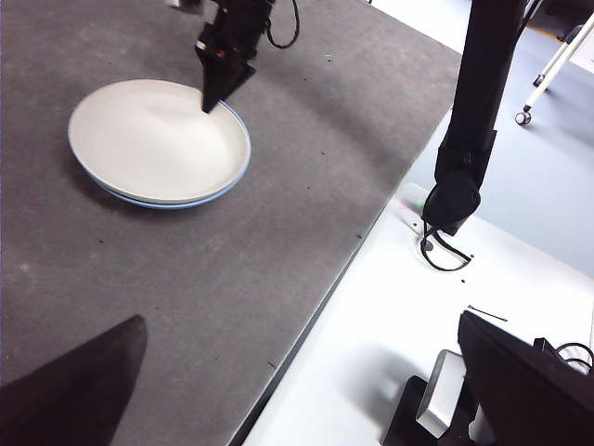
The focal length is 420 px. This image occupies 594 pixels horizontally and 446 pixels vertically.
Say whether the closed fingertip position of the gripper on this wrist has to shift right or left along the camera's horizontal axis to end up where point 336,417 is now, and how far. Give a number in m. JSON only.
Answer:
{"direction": "right", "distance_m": 0.033}

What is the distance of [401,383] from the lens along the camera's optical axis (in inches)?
18.68

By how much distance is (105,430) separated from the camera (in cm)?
10.2

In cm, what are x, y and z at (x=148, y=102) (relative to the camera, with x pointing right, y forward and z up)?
(-21.1, 57.4, 16.4)

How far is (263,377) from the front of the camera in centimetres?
44.9

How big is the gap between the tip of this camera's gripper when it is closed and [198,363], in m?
0.358

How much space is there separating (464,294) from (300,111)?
0.395m

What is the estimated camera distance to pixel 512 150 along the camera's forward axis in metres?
2.040

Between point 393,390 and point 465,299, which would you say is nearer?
point 393,390

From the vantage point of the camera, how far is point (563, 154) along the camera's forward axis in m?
2.111

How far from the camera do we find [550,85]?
2.499 metres

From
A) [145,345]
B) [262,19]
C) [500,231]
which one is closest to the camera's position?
[145,345]

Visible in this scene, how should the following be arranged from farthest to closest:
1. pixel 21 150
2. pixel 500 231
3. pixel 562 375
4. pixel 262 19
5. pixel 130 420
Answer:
pixel 500 231 > pixel 21 150 > pixel 262 19 > pixel 130 420 > pixel 562 375

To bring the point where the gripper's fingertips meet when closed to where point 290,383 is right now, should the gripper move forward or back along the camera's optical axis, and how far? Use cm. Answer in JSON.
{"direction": "forward", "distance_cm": 32.6}

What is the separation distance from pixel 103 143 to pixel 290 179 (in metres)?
0.251

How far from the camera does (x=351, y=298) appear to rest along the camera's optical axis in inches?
20.68

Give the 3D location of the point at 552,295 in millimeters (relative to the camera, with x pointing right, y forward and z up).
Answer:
(351, 598, -101)

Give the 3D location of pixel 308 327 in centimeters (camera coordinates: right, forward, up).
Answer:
(0.6, 50.0, -12.4)

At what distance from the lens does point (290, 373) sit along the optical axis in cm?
45.5

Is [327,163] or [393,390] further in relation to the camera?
[327,163]

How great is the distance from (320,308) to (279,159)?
0.243 metres

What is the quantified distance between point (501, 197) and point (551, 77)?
801mm

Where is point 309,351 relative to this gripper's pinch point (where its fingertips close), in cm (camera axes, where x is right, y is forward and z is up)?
(0.5, 35.1, -11.5)

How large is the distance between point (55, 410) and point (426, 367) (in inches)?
18.52

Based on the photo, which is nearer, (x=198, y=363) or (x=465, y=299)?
(x=198, y=363)

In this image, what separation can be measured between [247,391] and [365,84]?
60.5 cm

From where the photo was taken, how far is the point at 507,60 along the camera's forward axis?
1.511 feet
